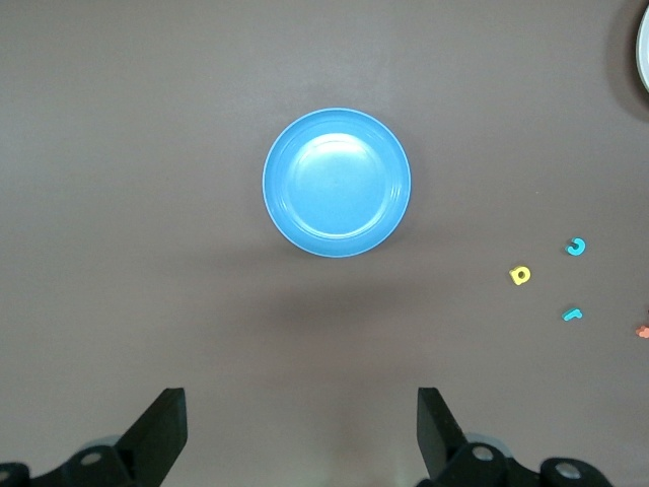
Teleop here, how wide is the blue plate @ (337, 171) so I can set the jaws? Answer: 197 millimeters
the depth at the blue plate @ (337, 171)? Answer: 540 millimeters
